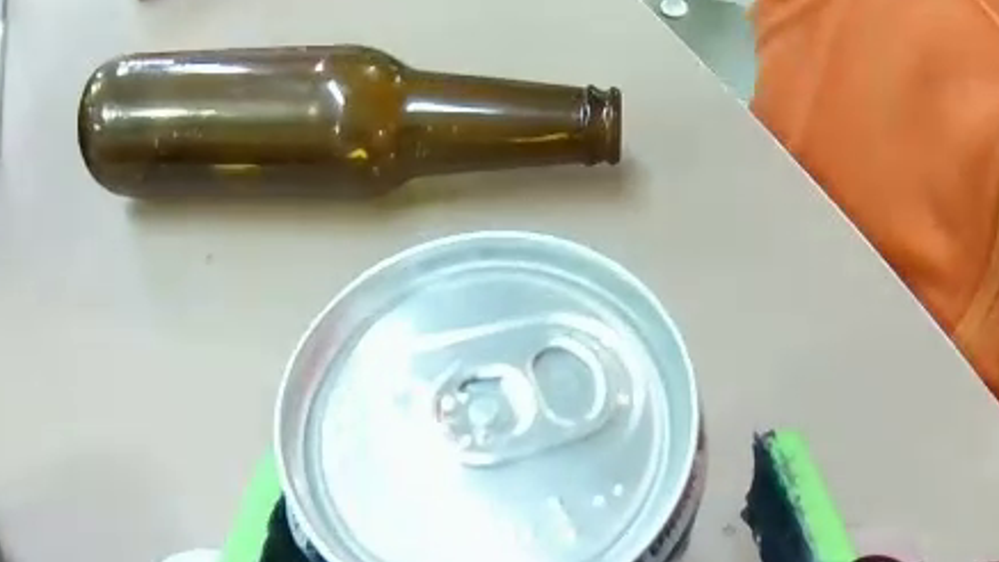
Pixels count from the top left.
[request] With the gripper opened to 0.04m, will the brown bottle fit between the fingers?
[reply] no
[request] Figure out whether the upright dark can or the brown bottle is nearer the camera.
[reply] the upright dark can
